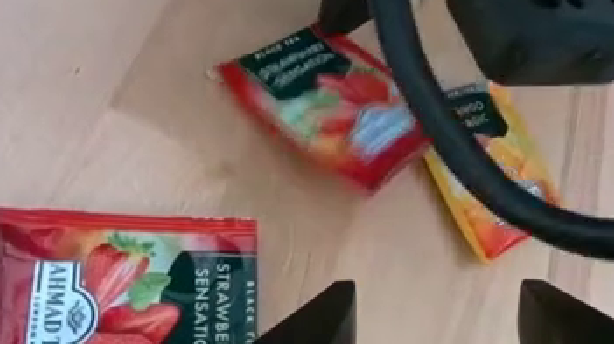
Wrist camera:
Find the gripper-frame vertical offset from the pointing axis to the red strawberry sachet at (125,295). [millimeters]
Down: 28 mm
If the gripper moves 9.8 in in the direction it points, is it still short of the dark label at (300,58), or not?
No
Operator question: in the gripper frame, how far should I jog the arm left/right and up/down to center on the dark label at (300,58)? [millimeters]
Left: 38 mm; up: 34 mm
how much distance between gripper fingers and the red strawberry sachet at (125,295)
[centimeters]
10.4 cm
